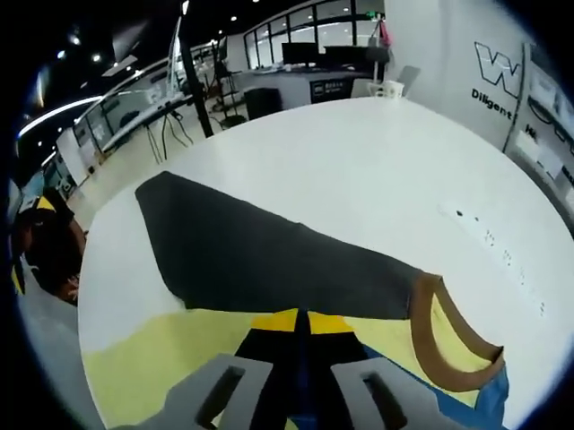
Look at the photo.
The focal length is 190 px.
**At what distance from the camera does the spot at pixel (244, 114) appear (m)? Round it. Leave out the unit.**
2.81

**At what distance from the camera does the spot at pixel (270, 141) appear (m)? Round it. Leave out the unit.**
0.32

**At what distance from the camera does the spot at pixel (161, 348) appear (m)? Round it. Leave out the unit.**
0.11

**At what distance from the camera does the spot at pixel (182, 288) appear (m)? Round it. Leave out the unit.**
0.15

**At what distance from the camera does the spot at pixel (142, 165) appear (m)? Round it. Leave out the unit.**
2.08

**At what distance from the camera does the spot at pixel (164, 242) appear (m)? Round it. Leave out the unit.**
0.19

